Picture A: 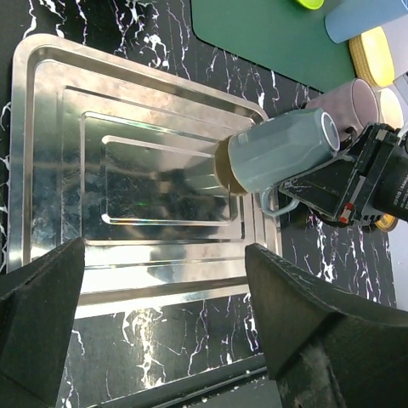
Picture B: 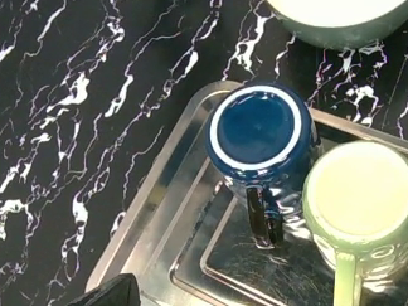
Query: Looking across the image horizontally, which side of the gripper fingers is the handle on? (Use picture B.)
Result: Right
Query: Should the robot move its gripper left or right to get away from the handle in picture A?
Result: Left
